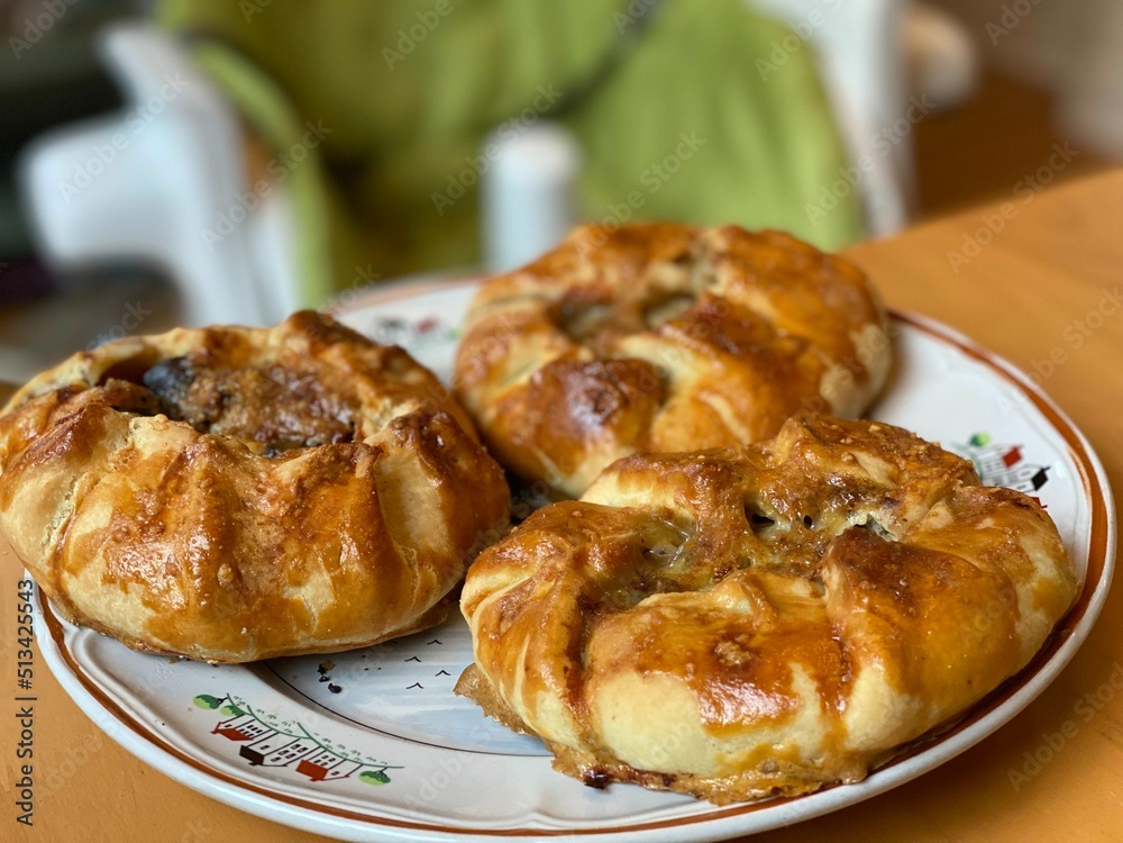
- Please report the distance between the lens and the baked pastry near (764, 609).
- 13.6 inches.
